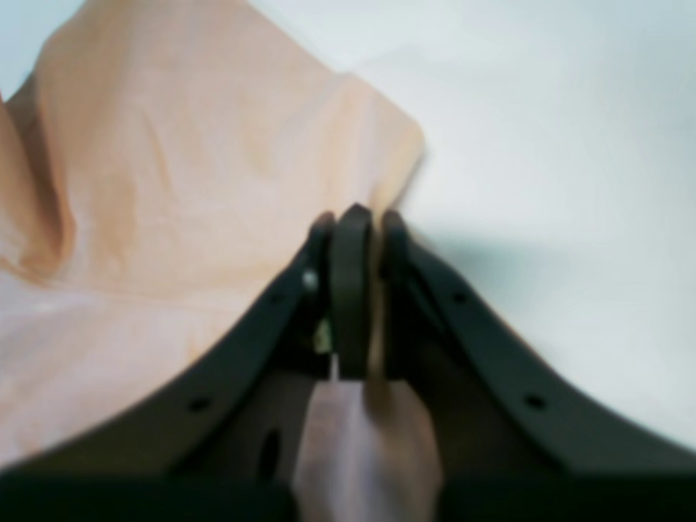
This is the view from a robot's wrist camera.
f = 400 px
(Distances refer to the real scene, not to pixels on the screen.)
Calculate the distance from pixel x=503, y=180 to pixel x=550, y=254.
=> 3cm.
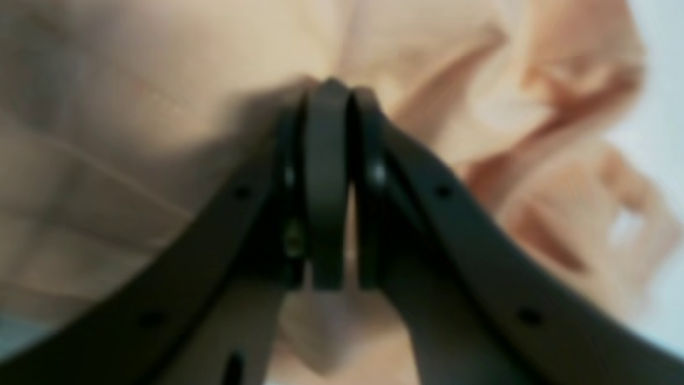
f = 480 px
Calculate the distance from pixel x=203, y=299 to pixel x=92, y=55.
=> 8cm.
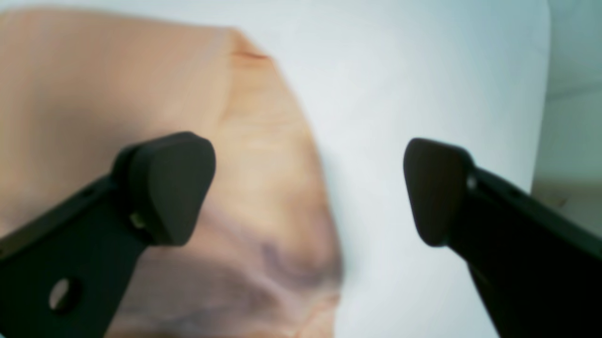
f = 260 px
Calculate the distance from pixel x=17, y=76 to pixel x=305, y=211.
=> 19cm.
